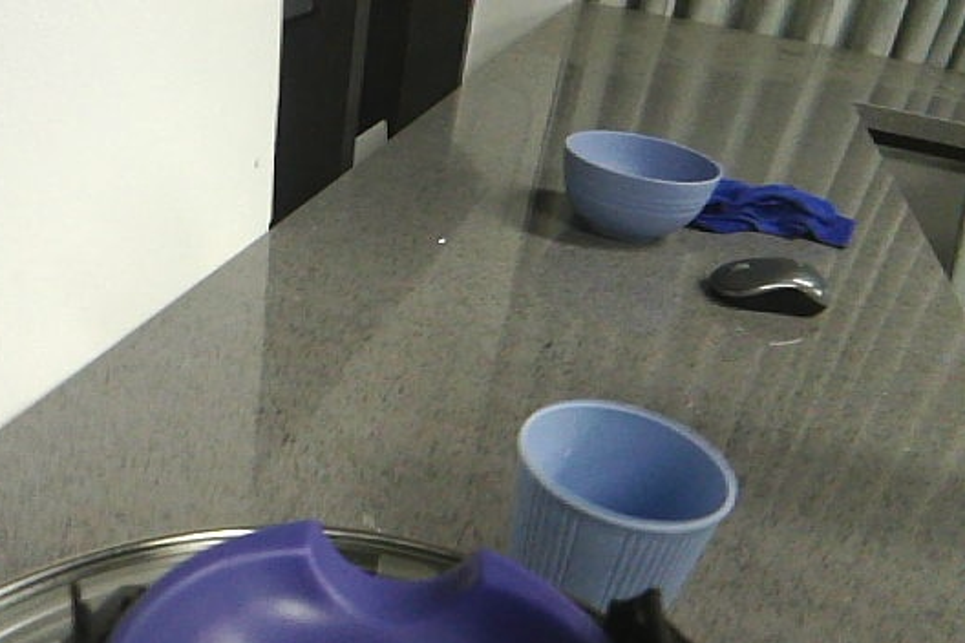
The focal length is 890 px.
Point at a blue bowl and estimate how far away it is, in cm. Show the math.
Position in the image: (642, 181)
Edge pixels: (565, 186), (717, 186)
Size in pixels = 717 - 565 = 152 px
Physical size ≈ 13.1 cm
Depth = focal length · physical size / size in pixels = 890 · 13.1 / 152 = 76.7 cm
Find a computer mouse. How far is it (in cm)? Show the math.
Position in the image: (766, 285)
Edge pixels: (769, 258), (769, 309)
Size in pixels = 309 - 258 = 51 px
Physical size ≈ 4.3 cm
Depth = focal length · physical size / size in pixels = 890 · 4.3 / 51 = 75.0 cm
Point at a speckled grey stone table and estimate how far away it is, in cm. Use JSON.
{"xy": [402, 347], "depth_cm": 61.1}
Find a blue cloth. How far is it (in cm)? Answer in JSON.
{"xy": [779, 210], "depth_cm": 91.3}
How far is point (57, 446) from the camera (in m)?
0.46
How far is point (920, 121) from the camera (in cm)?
158.8
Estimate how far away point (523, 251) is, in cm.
78.6
